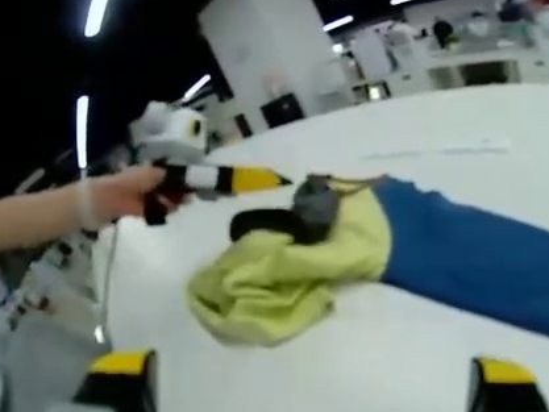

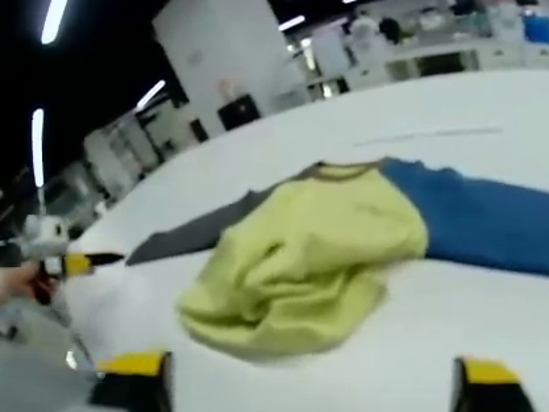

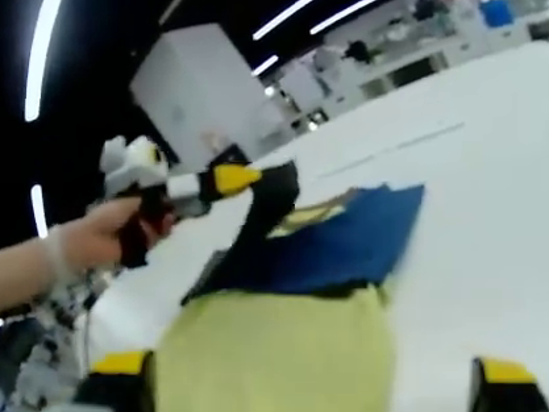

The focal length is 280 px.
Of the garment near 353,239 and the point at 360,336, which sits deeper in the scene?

garment near 353,239

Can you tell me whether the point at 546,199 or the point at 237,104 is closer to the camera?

point at 546,199

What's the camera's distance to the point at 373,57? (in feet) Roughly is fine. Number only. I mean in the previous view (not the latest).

7

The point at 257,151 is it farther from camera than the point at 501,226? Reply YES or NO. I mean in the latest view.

YES

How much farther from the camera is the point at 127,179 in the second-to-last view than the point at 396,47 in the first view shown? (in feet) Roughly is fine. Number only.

10

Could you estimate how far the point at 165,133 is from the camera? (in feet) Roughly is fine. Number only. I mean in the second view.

17

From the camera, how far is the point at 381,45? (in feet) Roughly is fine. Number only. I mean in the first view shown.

7

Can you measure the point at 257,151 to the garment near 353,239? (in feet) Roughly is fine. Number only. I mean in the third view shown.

10

